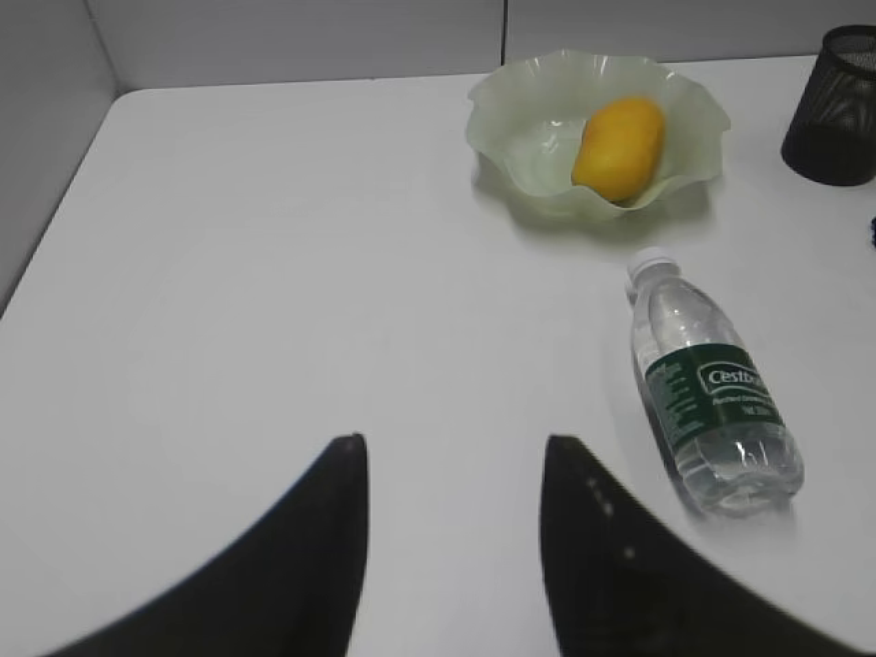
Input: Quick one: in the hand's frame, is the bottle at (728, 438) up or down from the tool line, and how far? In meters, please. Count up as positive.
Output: -0.110
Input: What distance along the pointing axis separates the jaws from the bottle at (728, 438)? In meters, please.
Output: 0.196
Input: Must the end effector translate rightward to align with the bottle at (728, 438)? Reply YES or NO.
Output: YES
